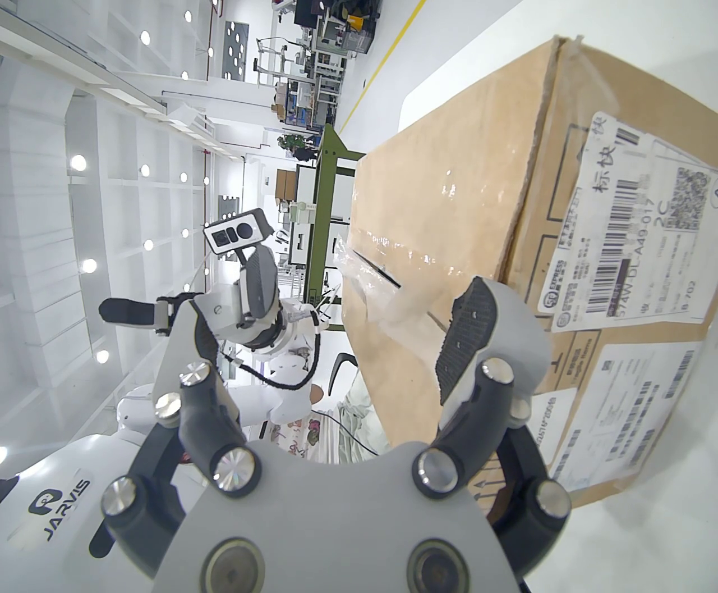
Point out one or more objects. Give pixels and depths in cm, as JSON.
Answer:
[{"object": "box", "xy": [460, 197], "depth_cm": 12.8}]

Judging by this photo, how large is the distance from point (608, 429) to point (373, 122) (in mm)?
3450

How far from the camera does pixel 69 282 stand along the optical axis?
11.976ft

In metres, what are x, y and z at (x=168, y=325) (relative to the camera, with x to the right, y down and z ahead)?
(-0.165, 0.038, 0.244)

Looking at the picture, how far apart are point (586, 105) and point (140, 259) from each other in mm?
6088

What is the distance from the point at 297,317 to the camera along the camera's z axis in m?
0.350

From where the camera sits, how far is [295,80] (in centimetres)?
473.2

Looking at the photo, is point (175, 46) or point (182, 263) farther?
point (182, 263)

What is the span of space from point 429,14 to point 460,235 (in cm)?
271.8

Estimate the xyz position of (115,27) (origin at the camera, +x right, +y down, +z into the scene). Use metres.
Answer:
(-3.281, -3.678, 3.373)

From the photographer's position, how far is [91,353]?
4.023m

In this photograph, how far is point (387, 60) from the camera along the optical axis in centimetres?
271.3

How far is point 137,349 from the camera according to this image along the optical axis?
15.965 feet

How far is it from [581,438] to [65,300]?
17.764ft

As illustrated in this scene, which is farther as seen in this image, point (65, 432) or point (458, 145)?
point (65, 432)

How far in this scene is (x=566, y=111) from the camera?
3.20 inches

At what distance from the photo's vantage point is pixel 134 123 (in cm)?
427.7

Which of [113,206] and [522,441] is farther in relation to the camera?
[113,206]
